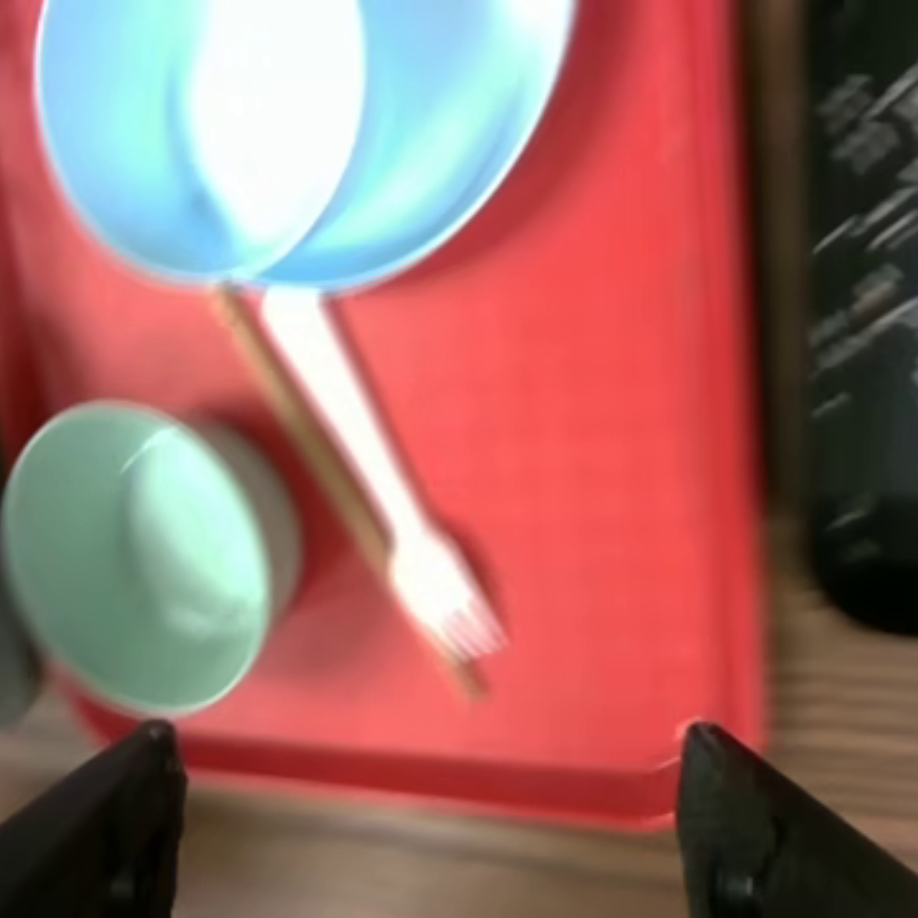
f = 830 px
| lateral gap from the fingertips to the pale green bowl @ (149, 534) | Left 4.7 inches. |
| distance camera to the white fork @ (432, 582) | 12.0 inches. |
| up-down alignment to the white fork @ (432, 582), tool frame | Down 3.8 inches. |
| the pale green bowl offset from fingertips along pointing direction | 9.2 inches. |
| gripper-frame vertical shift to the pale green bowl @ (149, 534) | Down 4.1 inches. |
